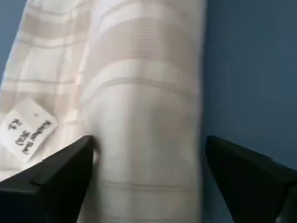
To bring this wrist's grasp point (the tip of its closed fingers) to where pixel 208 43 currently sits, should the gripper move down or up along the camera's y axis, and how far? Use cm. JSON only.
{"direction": "up", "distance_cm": 6.8}

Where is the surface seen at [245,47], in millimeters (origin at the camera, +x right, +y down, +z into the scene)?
(63, -42, 137)

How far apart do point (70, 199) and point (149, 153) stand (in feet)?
0.129

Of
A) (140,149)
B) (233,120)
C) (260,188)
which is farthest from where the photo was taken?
(233,120)

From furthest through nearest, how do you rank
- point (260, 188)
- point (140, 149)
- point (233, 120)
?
point (233, 120) → point (140, 149) → point (260, 188)

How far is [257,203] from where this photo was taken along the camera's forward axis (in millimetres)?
73

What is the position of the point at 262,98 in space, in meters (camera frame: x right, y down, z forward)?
(0.067, -0.007, 0.124)

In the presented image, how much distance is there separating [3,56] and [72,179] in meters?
0.238

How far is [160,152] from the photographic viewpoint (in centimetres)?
9.8

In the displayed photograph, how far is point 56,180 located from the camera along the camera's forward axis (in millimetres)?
63

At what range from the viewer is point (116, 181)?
91 mm

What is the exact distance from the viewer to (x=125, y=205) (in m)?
0.089

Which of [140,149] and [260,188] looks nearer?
[260,188]

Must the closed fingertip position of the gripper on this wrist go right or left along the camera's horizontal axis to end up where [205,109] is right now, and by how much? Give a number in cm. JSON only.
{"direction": "right", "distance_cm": 3.5}

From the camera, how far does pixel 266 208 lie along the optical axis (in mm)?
69

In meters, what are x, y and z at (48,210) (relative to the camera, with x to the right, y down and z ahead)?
(-0.030, 0.030, 0.058)

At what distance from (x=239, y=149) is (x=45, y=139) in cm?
12.7

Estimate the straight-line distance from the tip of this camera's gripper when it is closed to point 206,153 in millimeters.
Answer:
30

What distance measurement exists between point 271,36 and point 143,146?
0.364 feet

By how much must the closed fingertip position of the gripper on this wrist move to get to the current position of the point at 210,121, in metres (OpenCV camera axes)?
(0.037, -0.014, 0.018)

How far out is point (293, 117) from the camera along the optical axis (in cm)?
11.6

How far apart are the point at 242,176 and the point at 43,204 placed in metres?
0.071

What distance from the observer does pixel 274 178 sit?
66 mm

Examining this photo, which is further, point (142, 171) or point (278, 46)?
point (278, 46)

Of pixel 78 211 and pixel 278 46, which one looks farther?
pixel 278 46

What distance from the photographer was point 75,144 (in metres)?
0.089

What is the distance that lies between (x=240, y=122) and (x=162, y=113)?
5.3 centimetres
